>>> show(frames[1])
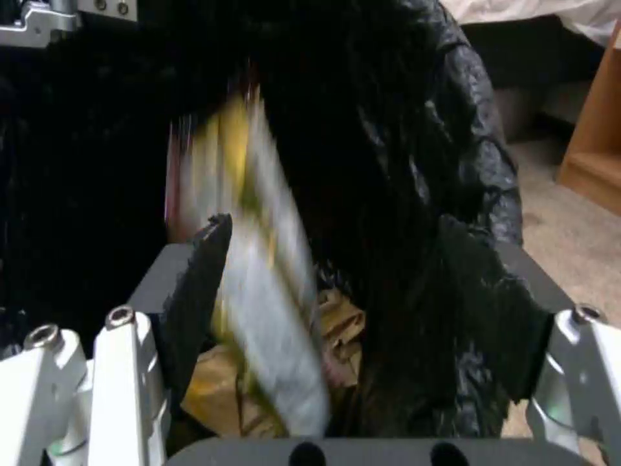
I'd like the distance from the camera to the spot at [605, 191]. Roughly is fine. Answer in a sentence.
From the viewpoint of this photo, the spot at [605, 191] is 80 centimeters away.
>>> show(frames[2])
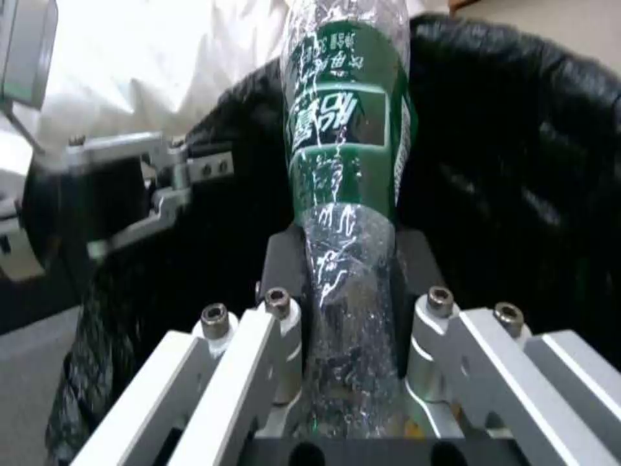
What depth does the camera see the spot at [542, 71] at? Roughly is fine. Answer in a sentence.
The spot at [542, 71] appears at a camera distance of 14 centimeters.
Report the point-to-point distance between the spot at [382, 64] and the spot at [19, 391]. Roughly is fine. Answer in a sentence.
The distance of the spot at [382, 64] from the spot at [19, 391] is about 55 centimeters.
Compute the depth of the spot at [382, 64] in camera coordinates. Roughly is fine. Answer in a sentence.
The range from the camera to the spot at [382, 64] is 11 centimeters.
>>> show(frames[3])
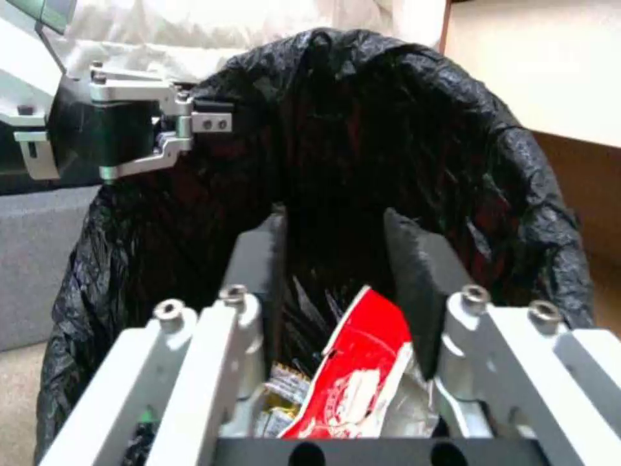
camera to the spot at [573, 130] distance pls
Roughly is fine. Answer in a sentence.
Measured from the camera, the spot at [573, 130] is 42 centimeters away.
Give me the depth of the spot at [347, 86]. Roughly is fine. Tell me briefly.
The depth at the spot at [347, 86] is 23 centimeters.
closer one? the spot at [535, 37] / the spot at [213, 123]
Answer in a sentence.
Between the spot at [535, 37] and the spot at [213, 123], the lens is nearest to the spot at [213, 123].
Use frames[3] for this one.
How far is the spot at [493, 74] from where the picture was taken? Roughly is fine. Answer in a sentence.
The camera sees the spot at [493, 74] at a depth of 51 centimeters.
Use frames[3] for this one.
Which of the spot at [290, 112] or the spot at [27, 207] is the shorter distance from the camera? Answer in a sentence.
Of the spot at [290, 112] and the spot at [27, 207], the lower depth value goes to the spot at [290, 112].
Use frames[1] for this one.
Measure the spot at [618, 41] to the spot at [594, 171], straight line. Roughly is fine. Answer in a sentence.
The spot at [594, 171] lies at a distance from the spot at [618, 41] of about 23 centimeters.
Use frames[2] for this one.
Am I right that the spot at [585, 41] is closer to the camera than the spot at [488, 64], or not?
no
